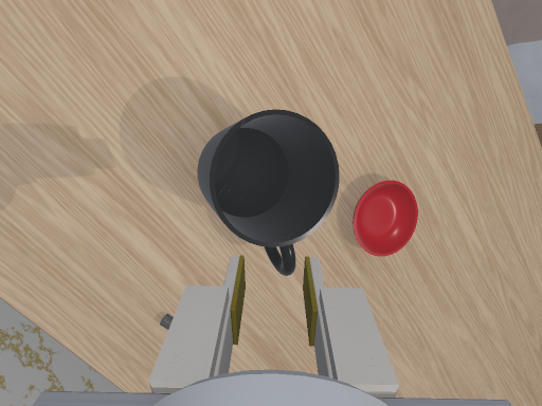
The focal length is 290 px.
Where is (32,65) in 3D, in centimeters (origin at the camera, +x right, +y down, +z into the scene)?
(-16.6, -9.6, 20.2)

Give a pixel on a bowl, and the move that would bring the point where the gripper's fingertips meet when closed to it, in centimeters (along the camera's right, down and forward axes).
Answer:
(385, 218), offset (12.3, -1.3, 19.0)

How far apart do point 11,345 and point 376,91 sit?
0.642 m

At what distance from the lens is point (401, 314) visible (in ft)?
1.140

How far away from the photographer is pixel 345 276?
313mm

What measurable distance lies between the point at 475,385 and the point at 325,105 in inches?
17.62

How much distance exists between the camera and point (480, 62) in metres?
0.328

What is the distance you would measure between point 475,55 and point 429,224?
0.196m

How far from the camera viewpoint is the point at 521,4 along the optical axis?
1.679ft

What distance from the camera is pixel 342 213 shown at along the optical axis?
30.0 cm

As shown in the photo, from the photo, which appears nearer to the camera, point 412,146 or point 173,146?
point 173,146

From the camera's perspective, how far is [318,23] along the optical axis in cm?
26.2

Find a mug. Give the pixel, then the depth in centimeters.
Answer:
[271, 181], 26.6 centimeters

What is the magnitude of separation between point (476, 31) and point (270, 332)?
1.293 ft

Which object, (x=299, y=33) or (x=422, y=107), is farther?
(x=422, y=107)

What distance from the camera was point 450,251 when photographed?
35.7cm

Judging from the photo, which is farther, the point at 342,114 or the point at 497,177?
the point at 497,177

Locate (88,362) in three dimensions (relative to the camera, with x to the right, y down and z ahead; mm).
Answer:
(-153, 133, 243)

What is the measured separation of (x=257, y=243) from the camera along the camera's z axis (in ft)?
0.595
